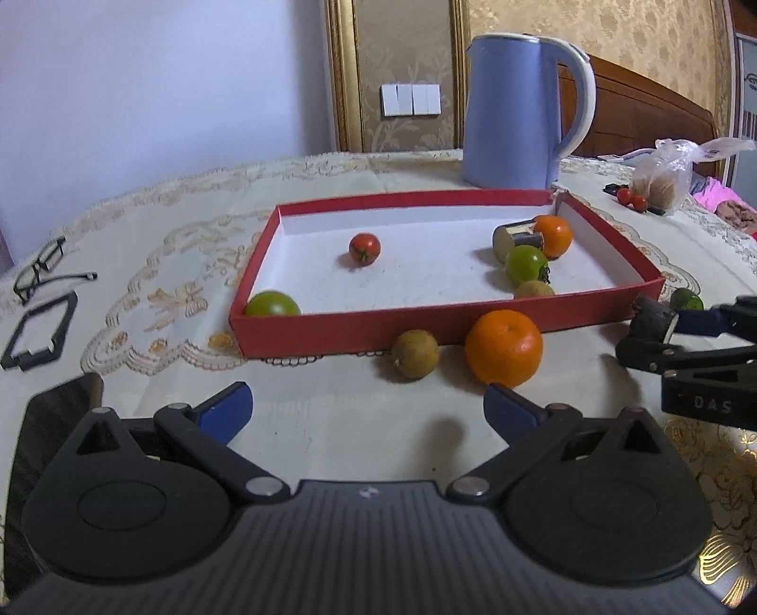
will need to grip the small red tomato at column 364, row 246, how wide is it
Answer in m. Leave out the unit.
0.026
Give the depth of the orange at column 503, row 344 relative to the camera. Answer in m. Leave out the unit.
0.168
I'd like to know the distance between the small red tomato at column 364, row 246 and the orange at column 503, row 344. Answer in m. Leave out the unit.
0.149
Please determine how far apart the green fruit at column 269, row 302 and the blue kettle at column 514, row 144 are. Answer in m. Leave out the unit.
0.382
